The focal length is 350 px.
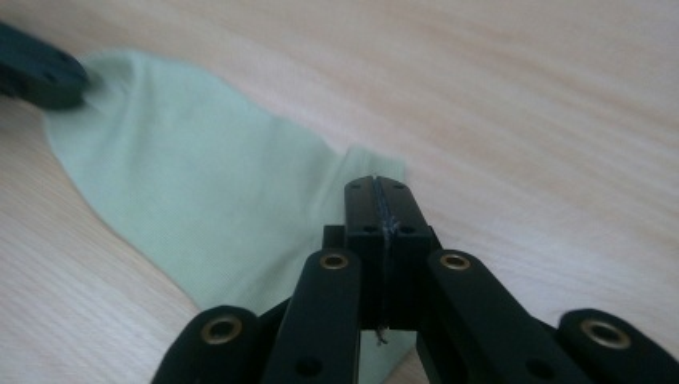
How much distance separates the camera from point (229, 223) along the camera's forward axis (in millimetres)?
136

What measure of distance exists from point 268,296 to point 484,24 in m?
0.18

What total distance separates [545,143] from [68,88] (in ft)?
0.68

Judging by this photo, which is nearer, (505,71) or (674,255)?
(674,255)

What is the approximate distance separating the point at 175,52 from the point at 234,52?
30 millimetres

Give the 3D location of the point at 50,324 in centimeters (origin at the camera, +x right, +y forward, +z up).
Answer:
(-10.0, 12.0, -4.6)

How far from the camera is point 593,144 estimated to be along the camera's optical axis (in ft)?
0.52

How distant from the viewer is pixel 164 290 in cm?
12.6

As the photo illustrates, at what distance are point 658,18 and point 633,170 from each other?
0.367 ft

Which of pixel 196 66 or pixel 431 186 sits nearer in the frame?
pixel 431 186

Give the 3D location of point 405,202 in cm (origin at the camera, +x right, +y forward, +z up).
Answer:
(1.8, 9.2, -0.3)

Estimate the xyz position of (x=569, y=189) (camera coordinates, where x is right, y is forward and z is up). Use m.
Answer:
(0.098, 0.147, 0.001)

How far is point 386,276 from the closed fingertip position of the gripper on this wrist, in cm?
3.6

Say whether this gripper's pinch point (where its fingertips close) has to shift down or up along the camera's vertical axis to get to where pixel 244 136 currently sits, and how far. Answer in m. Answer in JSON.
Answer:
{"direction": "up", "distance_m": 0.031}

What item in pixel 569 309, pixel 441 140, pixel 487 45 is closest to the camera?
pixel 569 309

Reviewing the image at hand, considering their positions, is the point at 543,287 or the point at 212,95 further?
the point at 212,95

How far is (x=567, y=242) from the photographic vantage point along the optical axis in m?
0.14

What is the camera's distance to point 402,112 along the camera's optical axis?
163 millimetres

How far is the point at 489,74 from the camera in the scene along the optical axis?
17.5 cm

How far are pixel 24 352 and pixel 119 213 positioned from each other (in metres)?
0.05

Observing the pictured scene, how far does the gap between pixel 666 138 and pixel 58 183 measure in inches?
10.63

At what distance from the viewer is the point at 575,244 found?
5.39 inches

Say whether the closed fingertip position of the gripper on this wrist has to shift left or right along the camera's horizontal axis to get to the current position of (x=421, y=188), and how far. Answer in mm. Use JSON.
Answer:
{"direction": "right", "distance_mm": 26}

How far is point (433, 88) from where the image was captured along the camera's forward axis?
0.17 m

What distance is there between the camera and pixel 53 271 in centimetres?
12.8

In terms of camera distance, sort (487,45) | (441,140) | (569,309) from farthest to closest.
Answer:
(487,45)
(441,140)
(569,309)

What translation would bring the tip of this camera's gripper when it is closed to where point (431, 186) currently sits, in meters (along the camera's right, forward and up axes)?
(0.030, 0.034, 0.009)
